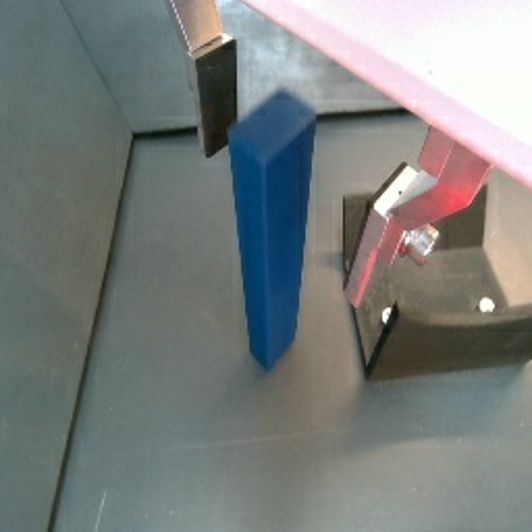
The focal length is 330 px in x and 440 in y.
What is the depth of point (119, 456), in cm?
21.8
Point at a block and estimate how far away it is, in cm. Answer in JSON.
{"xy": [271, 150], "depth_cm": 12.1}
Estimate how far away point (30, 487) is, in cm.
19.5
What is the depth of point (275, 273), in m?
0.167
